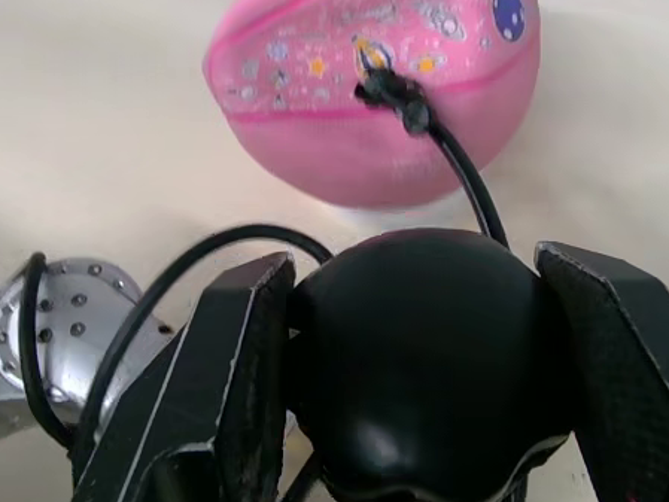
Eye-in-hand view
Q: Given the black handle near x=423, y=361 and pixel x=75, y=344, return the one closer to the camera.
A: black handle near x=423, y=361
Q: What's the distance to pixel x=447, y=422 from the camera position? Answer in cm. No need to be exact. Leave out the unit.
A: 7
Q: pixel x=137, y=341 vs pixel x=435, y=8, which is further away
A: pixel x=435, y=8
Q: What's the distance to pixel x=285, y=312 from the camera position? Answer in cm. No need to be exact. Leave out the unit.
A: 9
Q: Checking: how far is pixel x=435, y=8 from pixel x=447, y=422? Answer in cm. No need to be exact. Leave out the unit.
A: 21
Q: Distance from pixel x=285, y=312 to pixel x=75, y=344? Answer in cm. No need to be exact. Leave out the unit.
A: 15
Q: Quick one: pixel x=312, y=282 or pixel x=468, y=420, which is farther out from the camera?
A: pixel x=312, y=282
